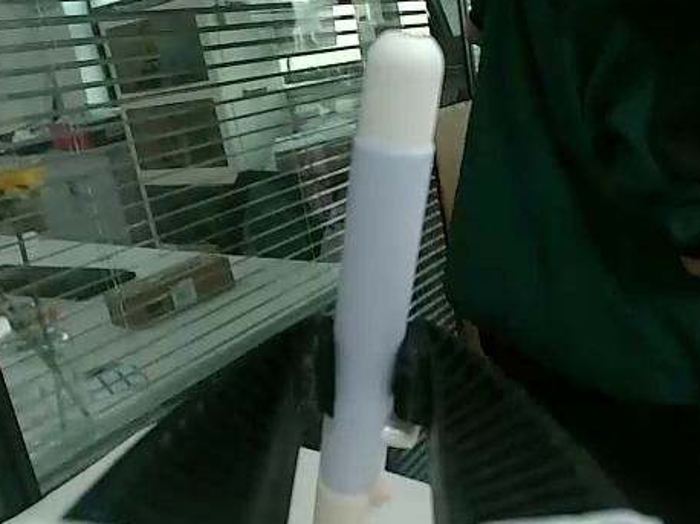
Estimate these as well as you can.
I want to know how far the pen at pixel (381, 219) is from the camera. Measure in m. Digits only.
0.119
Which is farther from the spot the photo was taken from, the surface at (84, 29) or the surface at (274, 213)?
surface at (274, 213)
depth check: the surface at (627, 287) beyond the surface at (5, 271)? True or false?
false
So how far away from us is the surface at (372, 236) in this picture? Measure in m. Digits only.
0.120
